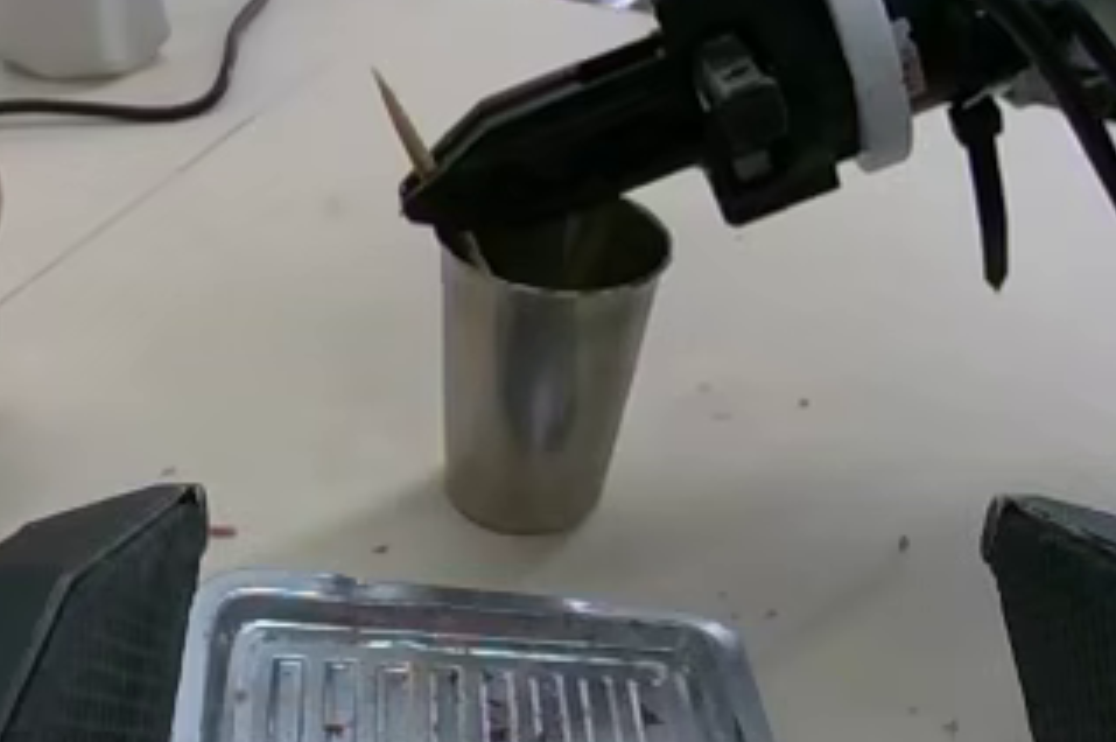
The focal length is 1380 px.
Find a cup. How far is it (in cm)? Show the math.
Position in the image: (551, 302)
Edge pixels: (447, 369), (636, 366)
Apparent size = √((636 − 447)² + (369 − 366)²) = 189 px
True size ≈ 5.0 cm
Depth = focal length × true size / apparent size = 1380 × 5.0 / 189 = 36.5 cm
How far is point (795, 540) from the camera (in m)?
0.373
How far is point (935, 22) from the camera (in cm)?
30.3
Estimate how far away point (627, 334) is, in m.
0.344
